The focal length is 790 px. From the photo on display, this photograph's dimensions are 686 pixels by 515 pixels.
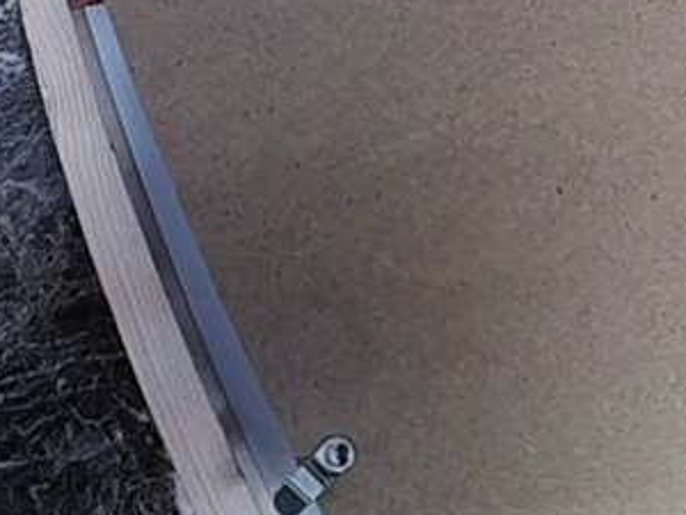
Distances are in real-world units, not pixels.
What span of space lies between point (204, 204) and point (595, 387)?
0.101 m

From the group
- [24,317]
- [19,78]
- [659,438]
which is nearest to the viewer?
[659,438]

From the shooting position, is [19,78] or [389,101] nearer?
[389,101]

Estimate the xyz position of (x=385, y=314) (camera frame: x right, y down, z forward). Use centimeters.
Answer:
(1.0, 1.3, 17.8)

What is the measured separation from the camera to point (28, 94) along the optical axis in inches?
9.13

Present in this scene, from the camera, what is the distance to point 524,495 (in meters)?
0.169

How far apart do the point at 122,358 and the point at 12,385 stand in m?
0.033

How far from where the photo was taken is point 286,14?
189mm

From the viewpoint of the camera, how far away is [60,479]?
20.2cm

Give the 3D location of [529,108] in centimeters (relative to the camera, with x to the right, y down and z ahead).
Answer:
(4.3, -3.5, 17.7)

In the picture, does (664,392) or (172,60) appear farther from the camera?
(172,60)

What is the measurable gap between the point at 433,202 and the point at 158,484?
0.353 feet

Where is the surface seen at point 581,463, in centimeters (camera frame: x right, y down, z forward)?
(5.3, 4.7, 16.7)

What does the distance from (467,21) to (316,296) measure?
0.075 metres

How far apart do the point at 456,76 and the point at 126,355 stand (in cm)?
11.8

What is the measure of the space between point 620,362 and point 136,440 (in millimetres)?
129

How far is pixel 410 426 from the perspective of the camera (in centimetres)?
17.5

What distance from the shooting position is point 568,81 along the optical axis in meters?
0.177

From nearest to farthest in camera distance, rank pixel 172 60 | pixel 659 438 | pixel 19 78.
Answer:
pixel 659 438 < pixel 172 60 < pixel 19 78

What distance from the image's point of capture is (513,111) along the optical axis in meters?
0.178

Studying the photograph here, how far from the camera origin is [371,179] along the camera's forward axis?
0.595 feet

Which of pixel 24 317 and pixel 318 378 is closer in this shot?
pixel 318 378

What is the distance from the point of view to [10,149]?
0.226m
